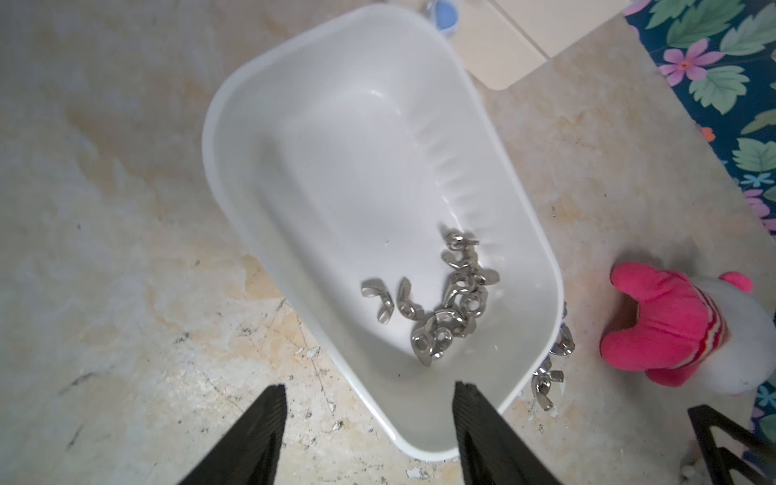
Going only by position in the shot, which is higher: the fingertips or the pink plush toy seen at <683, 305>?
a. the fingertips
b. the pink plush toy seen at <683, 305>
b
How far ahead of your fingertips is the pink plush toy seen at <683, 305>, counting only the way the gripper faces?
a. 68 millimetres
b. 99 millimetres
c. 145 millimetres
c
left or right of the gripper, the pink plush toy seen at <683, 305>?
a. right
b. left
a
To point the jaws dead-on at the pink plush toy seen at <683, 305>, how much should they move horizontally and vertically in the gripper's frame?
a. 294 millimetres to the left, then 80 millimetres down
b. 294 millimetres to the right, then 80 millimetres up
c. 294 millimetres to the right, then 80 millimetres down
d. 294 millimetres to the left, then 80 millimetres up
c
